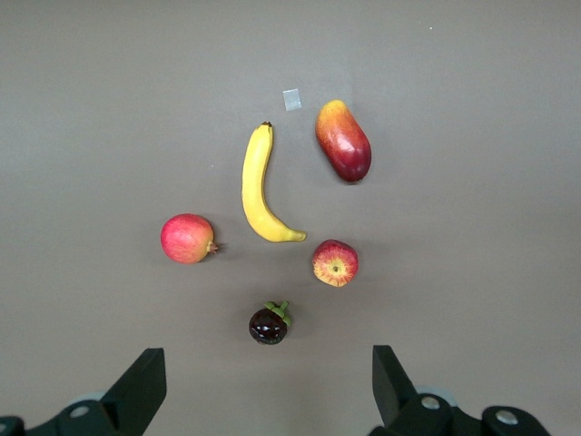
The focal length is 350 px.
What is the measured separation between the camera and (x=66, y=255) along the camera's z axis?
0.596 m

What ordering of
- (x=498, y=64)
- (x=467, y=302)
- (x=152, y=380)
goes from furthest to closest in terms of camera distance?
(x=467, y=302), (x=498, y=64), (x=152, y=380)

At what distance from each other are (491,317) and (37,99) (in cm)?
81.5

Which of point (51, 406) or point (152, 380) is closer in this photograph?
point (152, 380)

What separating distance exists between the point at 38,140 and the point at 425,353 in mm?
731

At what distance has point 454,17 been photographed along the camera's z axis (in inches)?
19.95

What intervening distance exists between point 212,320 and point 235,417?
192 millimetres

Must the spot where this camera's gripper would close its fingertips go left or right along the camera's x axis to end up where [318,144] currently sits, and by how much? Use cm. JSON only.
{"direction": "right", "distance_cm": 4.9}

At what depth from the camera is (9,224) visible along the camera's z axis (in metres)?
0.590

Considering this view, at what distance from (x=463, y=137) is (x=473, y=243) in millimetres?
168

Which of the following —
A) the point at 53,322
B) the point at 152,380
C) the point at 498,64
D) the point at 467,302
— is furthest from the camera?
the point at 53,322

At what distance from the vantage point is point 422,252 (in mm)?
567

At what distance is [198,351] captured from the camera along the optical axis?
2.019 ft

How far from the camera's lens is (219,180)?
563mm

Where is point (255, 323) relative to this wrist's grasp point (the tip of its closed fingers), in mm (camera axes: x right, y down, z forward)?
(-49, 97, 384)

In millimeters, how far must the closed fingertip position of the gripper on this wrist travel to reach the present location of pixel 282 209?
410

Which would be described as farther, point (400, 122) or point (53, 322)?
point (53, 322)

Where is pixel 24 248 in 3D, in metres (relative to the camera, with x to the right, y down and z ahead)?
(-0.461, 0.045, 0.597)

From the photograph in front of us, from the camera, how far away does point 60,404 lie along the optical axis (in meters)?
0.647

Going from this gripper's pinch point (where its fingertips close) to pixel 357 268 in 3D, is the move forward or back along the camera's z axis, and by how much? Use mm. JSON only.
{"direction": "forward", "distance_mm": 360}

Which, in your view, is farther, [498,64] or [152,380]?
[498,64]

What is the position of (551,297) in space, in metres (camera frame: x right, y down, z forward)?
(0.421, 0.123, 0.569)

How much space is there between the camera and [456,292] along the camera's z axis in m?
0.575

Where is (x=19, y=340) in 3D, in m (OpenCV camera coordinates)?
(-0.492, 0.212, 0.627)

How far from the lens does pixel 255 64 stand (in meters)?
0.530

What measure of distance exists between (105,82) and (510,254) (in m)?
0.696

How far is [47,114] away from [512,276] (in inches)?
31.17
